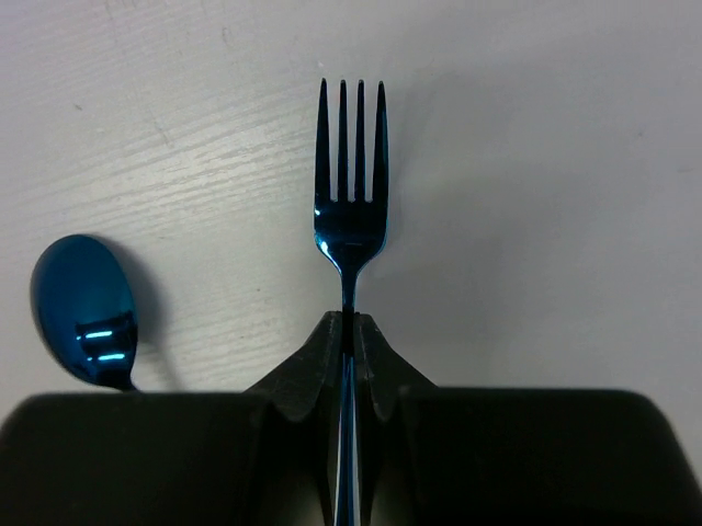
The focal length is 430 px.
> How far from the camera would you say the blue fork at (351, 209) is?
138 millimeters
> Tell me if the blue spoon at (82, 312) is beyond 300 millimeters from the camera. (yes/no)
no
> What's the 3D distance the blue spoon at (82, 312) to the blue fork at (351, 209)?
102 millimeters
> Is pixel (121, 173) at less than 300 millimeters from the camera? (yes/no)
yes
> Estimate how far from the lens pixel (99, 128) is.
144 millimeters
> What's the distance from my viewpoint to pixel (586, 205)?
151 millimeters
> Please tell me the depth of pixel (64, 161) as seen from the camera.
147 millimeters
